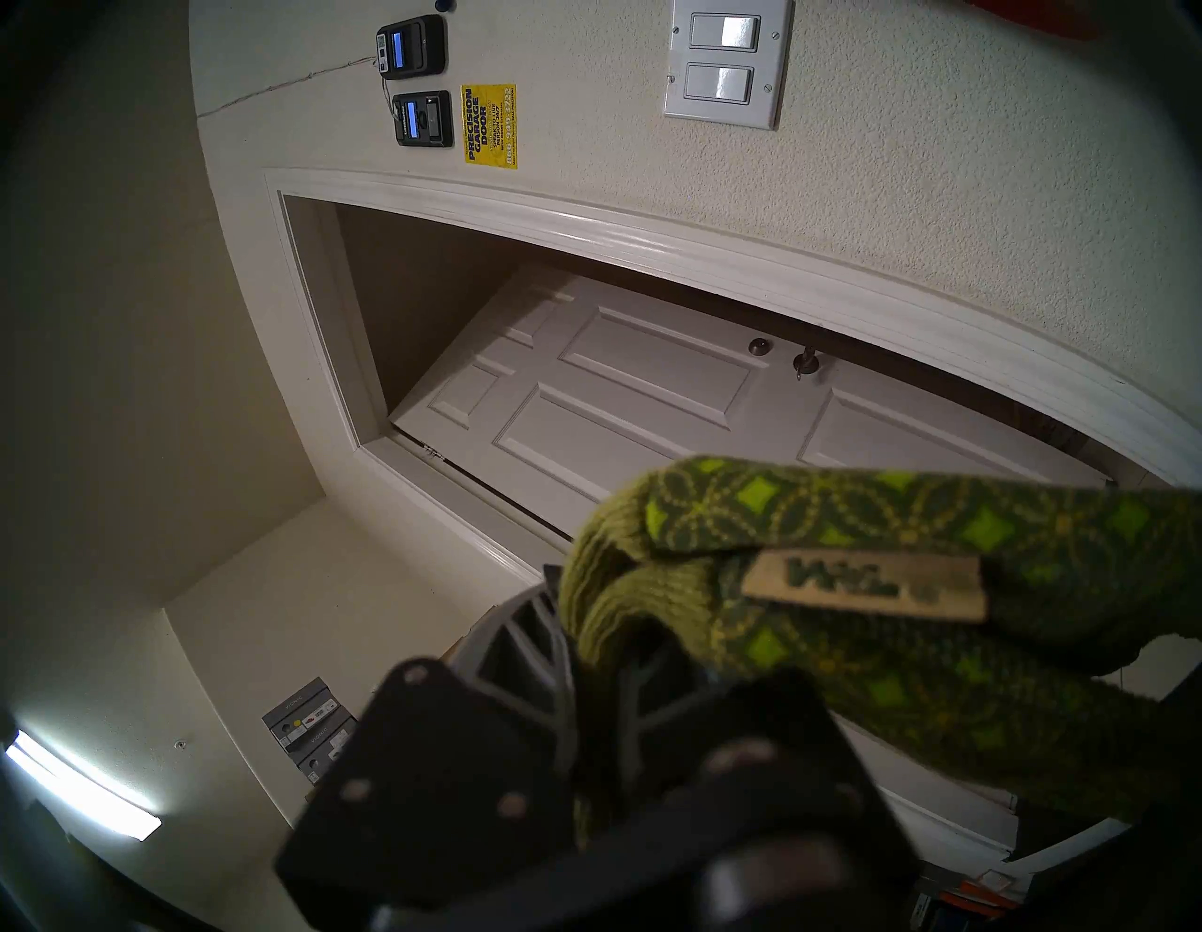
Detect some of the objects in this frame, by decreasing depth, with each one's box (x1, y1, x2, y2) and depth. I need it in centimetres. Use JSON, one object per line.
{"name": "white panel door", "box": [392, 267, 1104, 534], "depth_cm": 138.7}
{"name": "black wall control panel", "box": [393, 90, 453, 147], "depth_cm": 57.1}
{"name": "yellow sticker", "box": [461, 84, 517, 170], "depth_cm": 52.8}
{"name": "black wall control panel", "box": [376, 14, 447, 80], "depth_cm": 50.9}
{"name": "white double light switch", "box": [664, 0, 792, 129], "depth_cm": 34.8}

